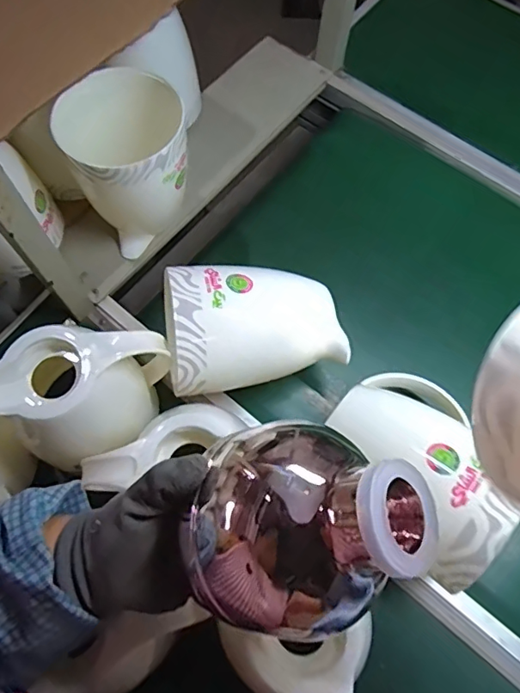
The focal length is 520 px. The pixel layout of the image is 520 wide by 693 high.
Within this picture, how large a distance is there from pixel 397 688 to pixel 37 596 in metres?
0.430

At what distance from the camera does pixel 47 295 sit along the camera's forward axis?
0.693 metres

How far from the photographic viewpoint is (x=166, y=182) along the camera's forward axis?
0.589 m

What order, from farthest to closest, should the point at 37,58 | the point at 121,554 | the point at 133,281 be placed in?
1. the point at 133,281
2. the point at 37,58
3. the point at 121,554

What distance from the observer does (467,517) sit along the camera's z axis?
0.485 m

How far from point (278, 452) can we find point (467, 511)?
0.822ft

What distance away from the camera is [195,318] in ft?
1.760

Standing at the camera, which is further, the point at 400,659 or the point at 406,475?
the point at 400,659

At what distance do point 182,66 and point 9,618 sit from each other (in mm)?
650

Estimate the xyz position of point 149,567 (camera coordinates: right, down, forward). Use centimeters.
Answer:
(-7.2, 14.2, 34.5)

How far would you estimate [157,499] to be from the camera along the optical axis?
12.85 inches

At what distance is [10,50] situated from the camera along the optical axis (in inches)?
24.51

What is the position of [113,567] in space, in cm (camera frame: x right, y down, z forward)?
(-9.3, 13.8, 33.7)

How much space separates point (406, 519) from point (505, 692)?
0.413m

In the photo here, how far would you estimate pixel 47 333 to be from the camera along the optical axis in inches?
19.03

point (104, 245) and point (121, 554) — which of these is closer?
point (121, 554)

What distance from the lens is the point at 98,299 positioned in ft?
2.270

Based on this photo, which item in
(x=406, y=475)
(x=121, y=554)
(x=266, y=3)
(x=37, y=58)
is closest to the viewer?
(x=406, y=475)

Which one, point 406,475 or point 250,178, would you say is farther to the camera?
point 250,178

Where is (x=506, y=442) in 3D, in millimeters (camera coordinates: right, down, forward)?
(133, 51, 289)

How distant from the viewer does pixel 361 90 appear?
0.848 metres

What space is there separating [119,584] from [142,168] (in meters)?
0.406

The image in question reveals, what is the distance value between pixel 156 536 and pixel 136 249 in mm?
457
